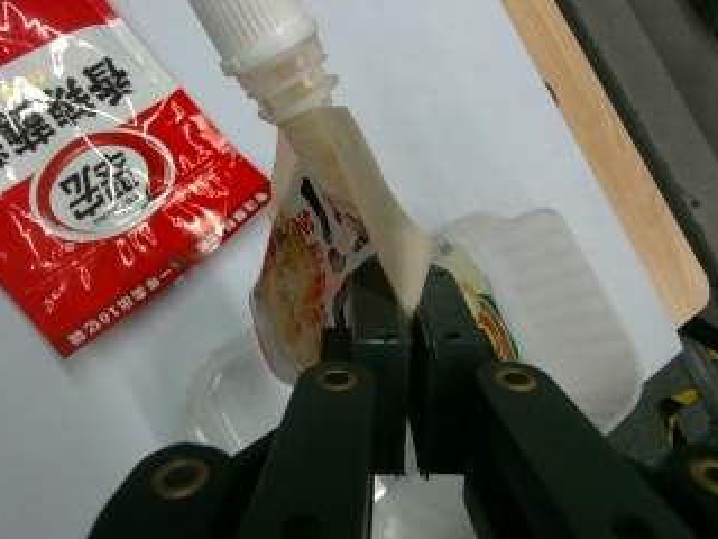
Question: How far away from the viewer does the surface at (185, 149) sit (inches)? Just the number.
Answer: 12.3

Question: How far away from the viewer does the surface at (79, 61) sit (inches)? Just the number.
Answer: 11.6

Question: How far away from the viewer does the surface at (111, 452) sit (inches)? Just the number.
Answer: 10.6

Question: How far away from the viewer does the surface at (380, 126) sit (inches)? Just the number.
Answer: 14.4

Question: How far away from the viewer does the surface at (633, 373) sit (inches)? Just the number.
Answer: 11.3

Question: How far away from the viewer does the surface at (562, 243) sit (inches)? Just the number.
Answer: 11.5

